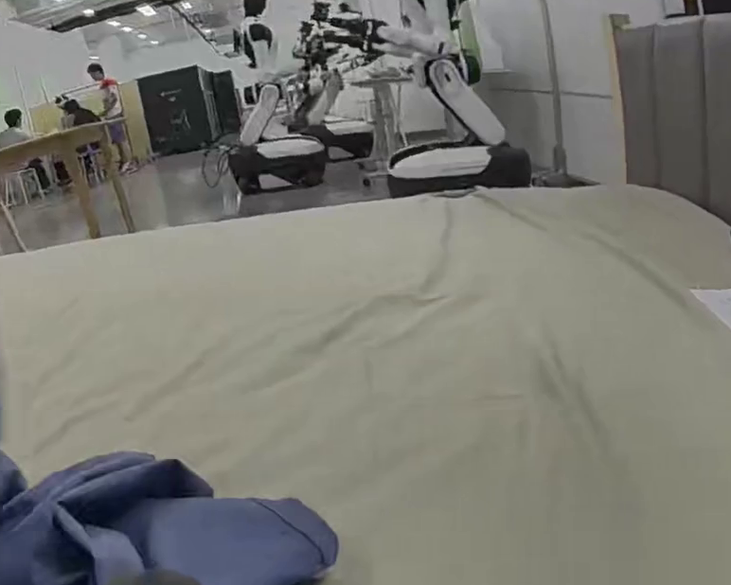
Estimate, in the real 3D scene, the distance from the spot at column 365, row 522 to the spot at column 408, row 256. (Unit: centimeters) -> 51.8 cm
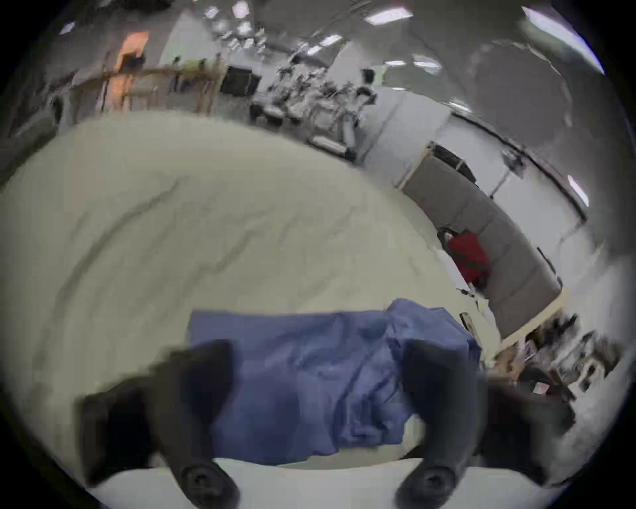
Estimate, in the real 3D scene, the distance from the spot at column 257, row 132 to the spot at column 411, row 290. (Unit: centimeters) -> 86.9 cm
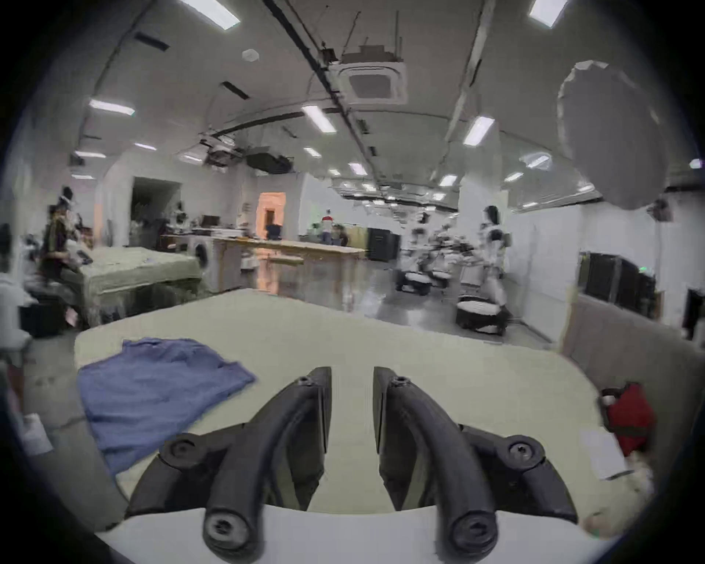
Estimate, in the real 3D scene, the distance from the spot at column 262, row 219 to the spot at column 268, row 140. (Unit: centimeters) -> 328.2 cm
